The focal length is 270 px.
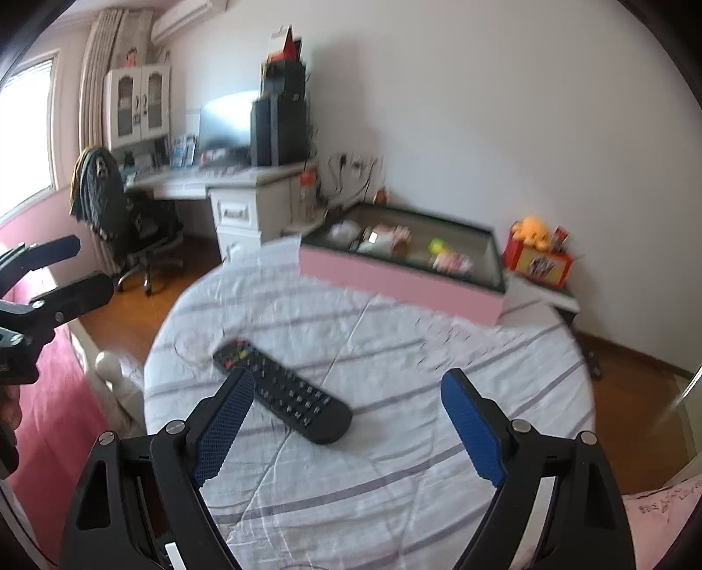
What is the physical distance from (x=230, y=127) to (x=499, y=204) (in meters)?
1.587

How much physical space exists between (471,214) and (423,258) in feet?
3.483

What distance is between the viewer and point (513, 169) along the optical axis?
3.365ft

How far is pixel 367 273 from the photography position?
347 mm

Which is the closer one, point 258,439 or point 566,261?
point 258,439

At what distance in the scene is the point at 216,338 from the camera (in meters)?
0.275

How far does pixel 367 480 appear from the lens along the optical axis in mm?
164

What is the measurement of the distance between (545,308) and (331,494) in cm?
39.6

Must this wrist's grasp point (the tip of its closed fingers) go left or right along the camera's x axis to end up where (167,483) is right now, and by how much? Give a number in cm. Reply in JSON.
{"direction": "left", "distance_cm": 4.5}

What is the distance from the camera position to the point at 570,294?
3.228 ft

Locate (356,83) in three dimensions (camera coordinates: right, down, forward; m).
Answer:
(0.058, -1.125, 1.069)

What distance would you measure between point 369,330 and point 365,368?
0.055 m

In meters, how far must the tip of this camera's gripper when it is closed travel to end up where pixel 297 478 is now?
0.104

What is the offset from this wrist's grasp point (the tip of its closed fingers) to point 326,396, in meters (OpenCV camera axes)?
(-0.017, 0.042, 0.083)

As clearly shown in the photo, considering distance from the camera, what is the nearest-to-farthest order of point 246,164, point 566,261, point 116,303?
point 566,261
point 246,164
point 116,303

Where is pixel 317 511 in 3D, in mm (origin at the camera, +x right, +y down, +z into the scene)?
(-19, 144, 142)

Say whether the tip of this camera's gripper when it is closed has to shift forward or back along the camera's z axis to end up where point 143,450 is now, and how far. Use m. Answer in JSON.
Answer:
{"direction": "back", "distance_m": 0.073}

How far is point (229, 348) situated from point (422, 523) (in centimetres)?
23.2

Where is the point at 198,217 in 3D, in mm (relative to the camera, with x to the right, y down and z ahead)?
(-1265, -712, 2005)

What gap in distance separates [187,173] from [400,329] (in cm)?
168.9

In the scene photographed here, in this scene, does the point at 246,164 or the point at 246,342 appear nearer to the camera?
the point at 246,342

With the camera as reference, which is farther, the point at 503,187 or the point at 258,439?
the point at 503,187

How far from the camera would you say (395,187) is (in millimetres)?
1323

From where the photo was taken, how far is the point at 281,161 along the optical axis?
115.6cm

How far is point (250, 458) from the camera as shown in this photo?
17.1 cm

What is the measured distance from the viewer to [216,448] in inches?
2.77

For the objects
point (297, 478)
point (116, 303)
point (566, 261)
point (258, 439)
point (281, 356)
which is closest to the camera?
point (297, 478)
